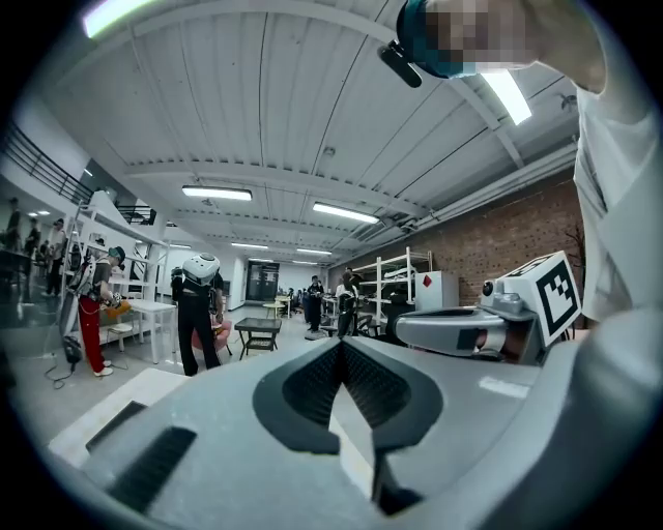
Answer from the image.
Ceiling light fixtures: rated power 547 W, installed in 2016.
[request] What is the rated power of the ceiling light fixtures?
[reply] The ceiling light fixtures have a rated power of 547 W.
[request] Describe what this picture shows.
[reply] A fisheye view over gripper jaws shows a large indoor workspace with several people, tables, shelving racks and long ceiling lights.
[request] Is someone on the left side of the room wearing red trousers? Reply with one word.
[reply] Yes
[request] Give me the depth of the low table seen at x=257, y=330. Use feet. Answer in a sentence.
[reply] That's 6.4 feet.
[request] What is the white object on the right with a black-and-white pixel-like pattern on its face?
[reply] It is a cube with a square fiducial marker on it.
